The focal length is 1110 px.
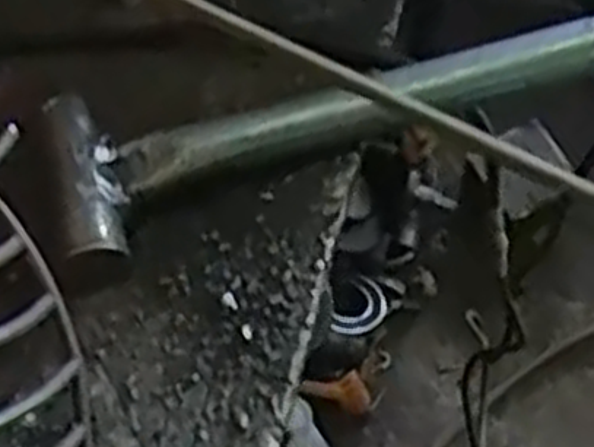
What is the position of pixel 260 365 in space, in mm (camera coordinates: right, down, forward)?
(-13, 53, 413)

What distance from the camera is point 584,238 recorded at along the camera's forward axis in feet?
4.40

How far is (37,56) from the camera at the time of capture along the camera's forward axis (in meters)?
0.49

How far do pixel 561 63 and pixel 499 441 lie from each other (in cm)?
90.7

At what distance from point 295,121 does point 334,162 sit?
0.085 feet

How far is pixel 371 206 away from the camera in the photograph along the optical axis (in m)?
1.26

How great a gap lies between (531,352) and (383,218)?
24.2 centimetres

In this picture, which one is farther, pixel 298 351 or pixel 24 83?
pixel 24 83

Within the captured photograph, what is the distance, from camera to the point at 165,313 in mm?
429

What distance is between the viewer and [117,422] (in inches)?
16.32

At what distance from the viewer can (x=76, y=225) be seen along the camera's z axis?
417 millimetres

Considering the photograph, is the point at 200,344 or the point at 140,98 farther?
the point at 140,98

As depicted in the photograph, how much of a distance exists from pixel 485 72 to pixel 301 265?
0.10m

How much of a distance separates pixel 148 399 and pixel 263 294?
58mm

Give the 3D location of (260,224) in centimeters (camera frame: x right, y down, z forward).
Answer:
(-1.4, 0.0, 43.8)

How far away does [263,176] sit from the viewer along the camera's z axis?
0.45 m

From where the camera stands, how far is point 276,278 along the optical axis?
1.398ft

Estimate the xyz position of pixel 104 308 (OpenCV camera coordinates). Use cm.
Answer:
(-7.5, 3.3, 43.5)

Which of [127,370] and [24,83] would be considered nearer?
[127,370]

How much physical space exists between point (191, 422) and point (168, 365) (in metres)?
0.03

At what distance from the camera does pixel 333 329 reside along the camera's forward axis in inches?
48.25
